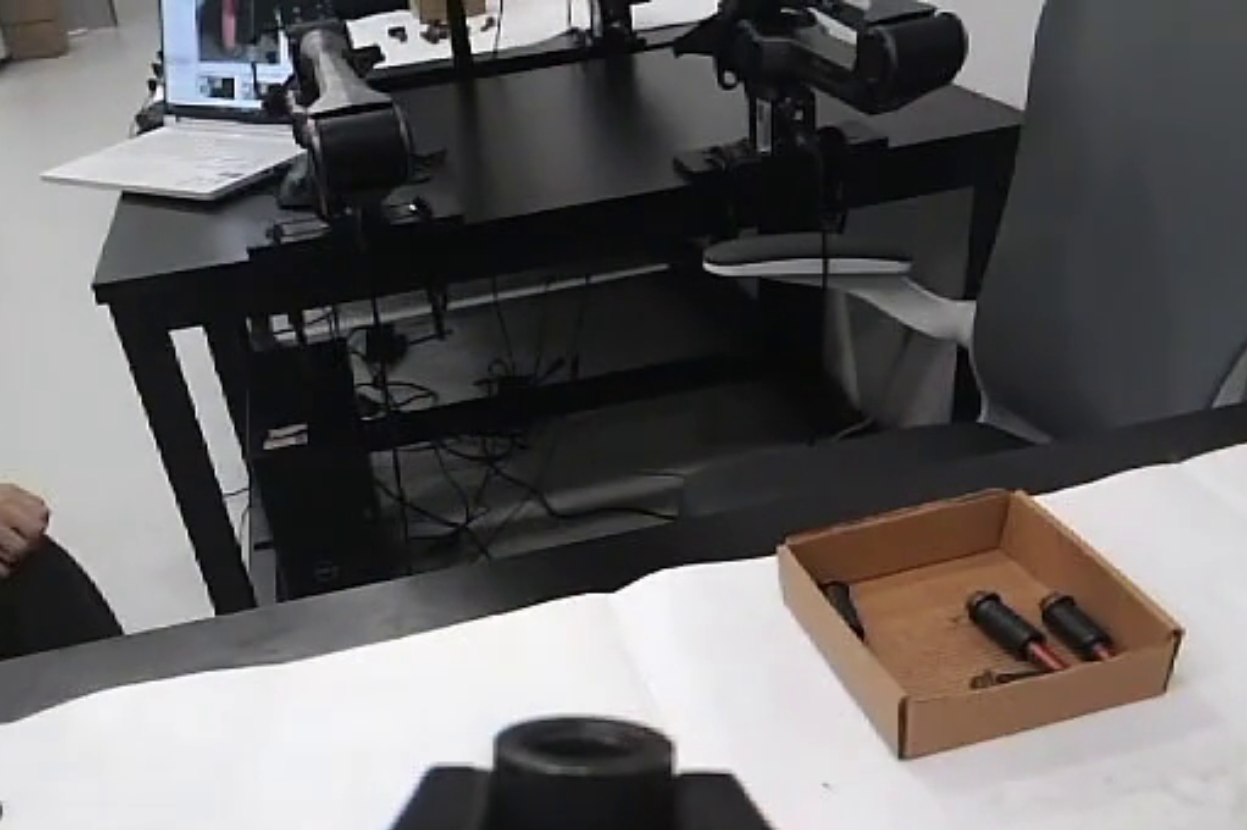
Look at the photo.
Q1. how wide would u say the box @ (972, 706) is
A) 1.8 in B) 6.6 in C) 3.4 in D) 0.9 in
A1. B

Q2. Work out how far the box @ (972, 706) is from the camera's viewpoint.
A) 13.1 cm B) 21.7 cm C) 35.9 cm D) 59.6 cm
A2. D

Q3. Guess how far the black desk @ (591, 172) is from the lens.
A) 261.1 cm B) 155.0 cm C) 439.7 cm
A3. B

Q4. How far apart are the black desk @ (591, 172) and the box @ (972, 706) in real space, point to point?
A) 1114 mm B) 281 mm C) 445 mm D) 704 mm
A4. A

